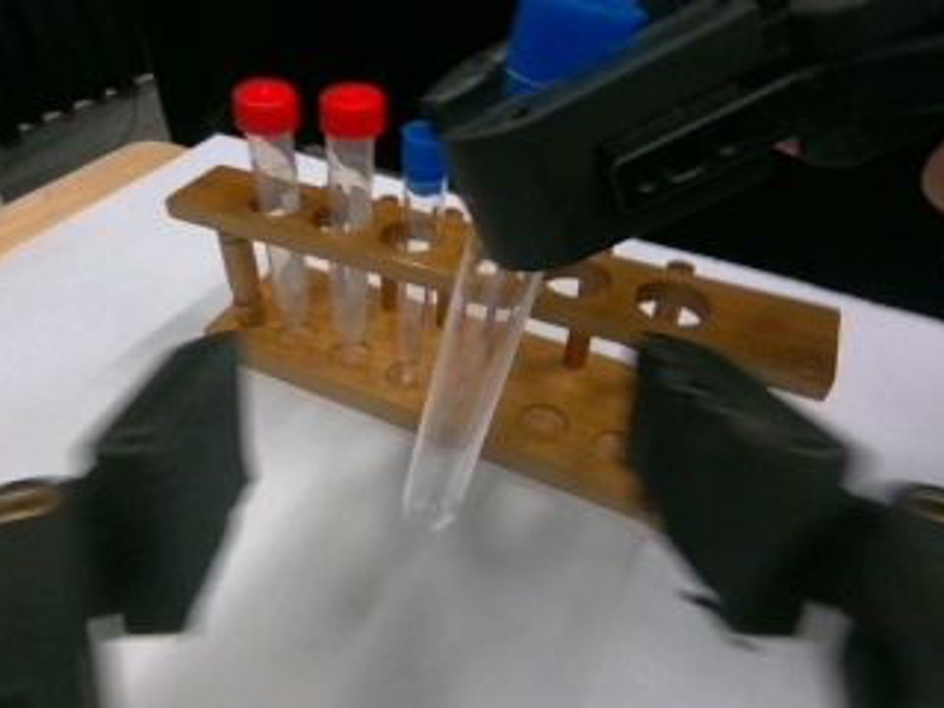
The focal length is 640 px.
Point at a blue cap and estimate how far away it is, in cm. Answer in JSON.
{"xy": [567, 30], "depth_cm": 8.3}
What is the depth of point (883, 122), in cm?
7.3
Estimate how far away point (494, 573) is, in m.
0.225
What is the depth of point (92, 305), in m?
0.353
